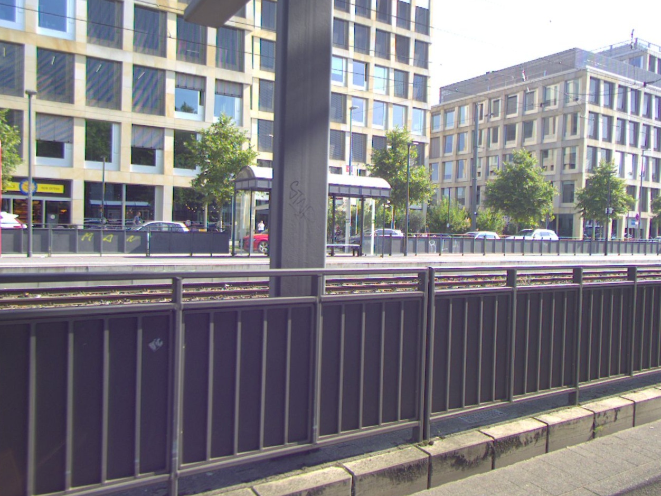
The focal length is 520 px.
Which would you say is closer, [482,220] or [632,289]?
[632,289]

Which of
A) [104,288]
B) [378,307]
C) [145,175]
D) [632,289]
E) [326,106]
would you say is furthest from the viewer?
[145,175]

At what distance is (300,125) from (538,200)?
144ft

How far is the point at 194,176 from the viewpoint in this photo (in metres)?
30.5

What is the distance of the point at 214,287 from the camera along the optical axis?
36.1 ft

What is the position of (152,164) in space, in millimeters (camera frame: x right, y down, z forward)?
(-11883, -5393, 34166)

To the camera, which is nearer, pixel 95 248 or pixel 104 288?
pixel 104 288

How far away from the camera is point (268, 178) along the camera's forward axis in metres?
2.56

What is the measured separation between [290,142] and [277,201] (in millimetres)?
291

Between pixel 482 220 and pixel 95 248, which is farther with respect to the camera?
pixel 482 220

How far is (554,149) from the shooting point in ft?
202

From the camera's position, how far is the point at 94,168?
105 feet

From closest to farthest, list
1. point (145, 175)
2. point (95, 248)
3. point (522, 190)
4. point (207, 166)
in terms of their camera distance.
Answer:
1. point (95, 248)
2. point (207, 166)
3. point (145, 175)
4. point (522, 190)

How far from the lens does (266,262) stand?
2.55 m

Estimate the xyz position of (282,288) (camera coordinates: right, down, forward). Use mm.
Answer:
(-239, 193, 2573)

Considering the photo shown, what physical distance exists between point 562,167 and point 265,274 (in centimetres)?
6518

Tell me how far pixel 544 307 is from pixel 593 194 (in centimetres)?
5245

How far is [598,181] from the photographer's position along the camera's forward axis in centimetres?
4972

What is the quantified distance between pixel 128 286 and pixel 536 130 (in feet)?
202

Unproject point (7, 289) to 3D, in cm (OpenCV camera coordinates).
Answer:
(-649, 80, 1023)

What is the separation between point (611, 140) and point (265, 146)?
6938cm

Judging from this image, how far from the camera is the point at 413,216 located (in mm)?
49570

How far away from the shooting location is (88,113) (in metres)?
31.5
